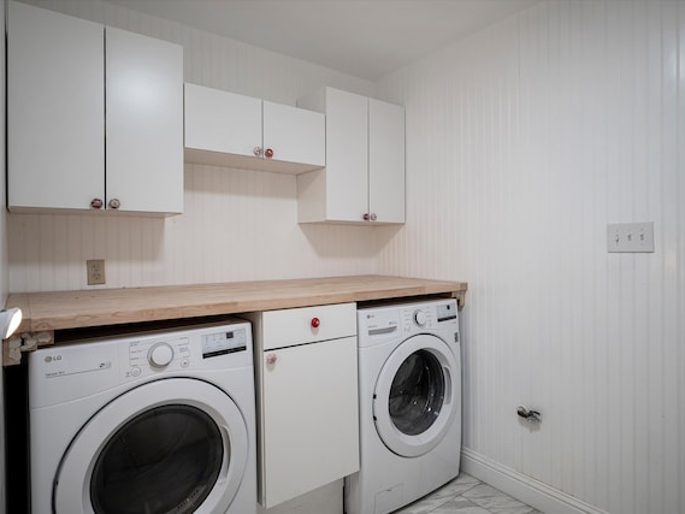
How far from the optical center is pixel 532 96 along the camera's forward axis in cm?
192

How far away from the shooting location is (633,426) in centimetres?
159

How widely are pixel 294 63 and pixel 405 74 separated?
72 centimetres

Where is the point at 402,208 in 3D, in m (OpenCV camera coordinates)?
(0.40, -0.32, 2.66)

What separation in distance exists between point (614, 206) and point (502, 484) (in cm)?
146

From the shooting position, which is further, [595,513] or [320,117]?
[320,117]

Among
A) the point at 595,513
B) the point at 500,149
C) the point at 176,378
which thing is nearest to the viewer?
the point at 176,378

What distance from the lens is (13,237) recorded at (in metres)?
1.82

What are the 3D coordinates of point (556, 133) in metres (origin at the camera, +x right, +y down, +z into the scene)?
(0.98, -0.57, 1.83)

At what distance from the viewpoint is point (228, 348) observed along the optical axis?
4.91 feet

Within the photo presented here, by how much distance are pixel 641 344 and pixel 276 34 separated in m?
2.32

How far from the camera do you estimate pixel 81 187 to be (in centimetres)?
169

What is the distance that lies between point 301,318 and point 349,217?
0.92m

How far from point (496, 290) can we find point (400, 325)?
1.90 feet

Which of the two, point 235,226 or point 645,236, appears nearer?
point 645,236

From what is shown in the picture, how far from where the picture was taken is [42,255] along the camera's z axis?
1881 millimetres

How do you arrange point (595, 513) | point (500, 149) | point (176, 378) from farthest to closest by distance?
point (500, 149), point (595, 513), point (176, 378)

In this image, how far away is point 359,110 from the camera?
8.04 feet

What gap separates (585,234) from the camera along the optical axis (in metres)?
1.73

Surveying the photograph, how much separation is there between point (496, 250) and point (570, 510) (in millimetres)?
1221

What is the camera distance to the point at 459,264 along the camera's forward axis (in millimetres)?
2301

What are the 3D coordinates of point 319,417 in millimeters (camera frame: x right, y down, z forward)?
(-93, 665, 1702)
